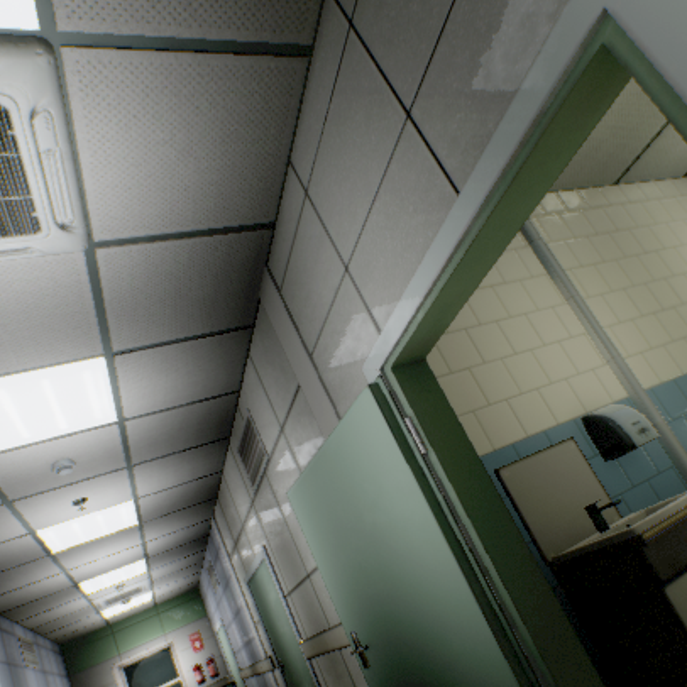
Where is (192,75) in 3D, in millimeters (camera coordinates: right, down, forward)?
(-588, -1041, 2377)

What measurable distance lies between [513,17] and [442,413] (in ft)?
4.80

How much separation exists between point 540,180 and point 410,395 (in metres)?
1.07

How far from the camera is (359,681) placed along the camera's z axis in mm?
3886

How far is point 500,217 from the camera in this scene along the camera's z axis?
177 centimetres

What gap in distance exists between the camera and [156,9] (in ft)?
7.00

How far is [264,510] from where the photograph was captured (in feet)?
17.1

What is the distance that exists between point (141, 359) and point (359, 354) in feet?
6.05

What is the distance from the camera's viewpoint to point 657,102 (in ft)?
3.99

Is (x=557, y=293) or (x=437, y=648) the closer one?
(x=437, y=648)

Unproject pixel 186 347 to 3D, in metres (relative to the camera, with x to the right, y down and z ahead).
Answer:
(-1.09, 0.06, 3.96)

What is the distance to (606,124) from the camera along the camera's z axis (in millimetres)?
3825

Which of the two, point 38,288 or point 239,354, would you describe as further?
point 239,354

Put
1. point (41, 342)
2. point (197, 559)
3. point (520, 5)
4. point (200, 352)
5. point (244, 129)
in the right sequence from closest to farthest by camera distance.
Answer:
point (520, 5) → point (244, 129) → point (41, 342) → point (200, 352) → point (197, 559)

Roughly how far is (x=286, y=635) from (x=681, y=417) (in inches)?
179

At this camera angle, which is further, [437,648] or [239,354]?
[239,354]

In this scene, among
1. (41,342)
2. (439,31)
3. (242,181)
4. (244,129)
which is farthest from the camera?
(41,342)

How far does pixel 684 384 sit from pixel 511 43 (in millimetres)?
2932

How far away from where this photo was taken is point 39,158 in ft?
7.67

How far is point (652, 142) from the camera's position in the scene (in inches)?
169

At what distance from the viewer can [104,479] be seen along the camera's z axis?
525 cm

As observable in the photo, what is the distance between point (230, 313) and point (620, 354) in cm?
262

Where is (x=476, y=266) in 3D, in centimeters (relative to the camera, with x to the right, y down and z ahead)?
(49, -27, 199)
